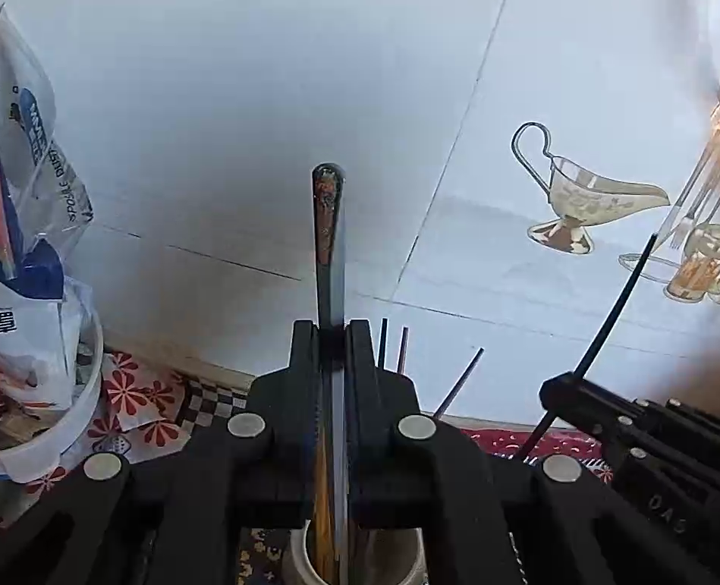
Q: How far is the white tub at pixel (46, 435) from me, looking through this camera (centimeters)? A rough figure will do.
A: 26
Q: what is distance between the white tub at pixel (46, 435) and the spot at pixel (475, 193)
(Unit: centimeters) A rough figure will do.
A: 33
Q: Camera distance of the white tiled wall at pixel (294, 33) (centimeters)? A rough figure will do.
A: 22
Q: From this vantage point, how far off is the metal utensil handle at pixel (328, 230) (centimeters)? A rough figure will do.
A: 13
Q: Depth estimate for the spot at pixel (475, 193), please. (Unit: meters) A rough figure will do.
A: 0.28
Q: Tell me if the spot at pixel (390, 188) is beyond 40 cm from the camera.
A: Nope
